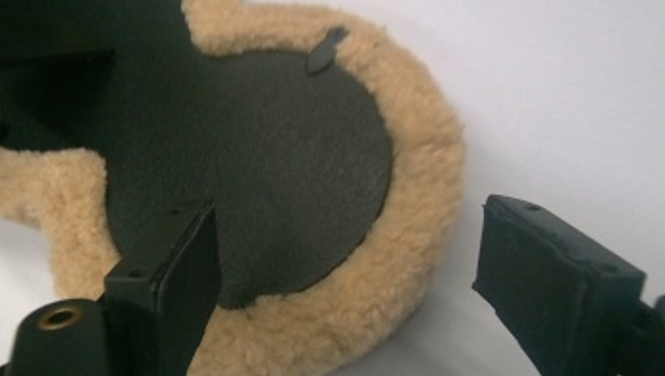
Work out whether the spot at pixel (x=218, y=161) or the spot at pixel (x=467, y=74) is the more distant one.
Answer: the spot at pixel (x=467, y=74)
How far is the spot at pixel (x=500, y=164) located from the spot at pixel (x=234, y=319)? Answer in millimetres.
Answer: 105 millimetres
Please determine how far apart the spot at pixel (x=467, y=74) and the spot at pixel (x=62, y=110) are. Answer in millimetres.
Answer: 153 millimetres
